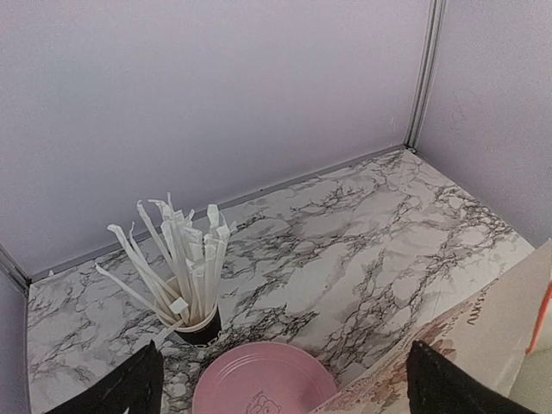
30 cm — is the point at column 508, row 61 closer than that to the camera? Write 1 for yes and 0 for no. 0
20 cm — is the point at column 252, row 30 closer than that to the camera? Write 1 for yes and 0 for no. 0
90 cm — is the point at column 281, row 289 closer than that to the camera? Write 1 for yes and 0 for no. 1
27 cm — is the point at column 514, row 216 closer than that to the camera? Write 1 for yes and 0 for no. 0
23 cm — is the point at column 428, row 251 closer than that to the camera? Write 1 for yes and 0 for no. 0
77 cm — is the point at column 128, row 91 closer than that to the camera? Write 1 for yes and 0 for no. 1
